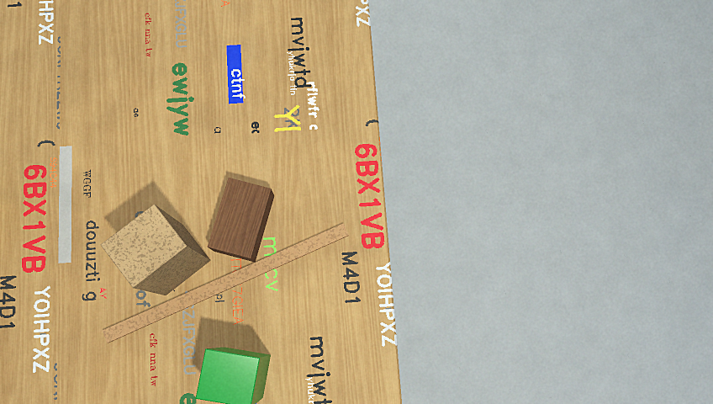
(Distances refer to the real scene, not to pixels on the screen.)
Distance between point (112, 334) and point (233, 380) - 17.9 cm
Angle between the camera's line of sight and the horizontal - 79 degrees
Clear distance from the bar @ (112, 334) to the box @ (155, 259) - 0.7 cm
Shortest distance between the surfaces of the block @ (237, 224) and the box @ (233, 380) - 9.4 cm
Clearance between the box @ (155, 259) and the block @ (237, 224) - 0.8 cm
